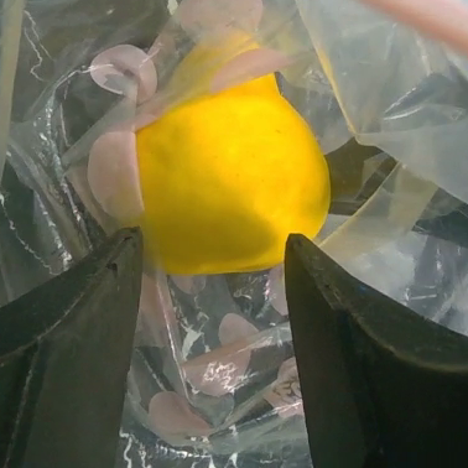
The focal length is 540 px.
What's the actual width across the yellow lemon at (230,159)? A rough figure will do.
6 centimeters.
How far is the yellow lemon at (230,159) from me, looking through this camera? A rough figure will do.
15 centimeters.
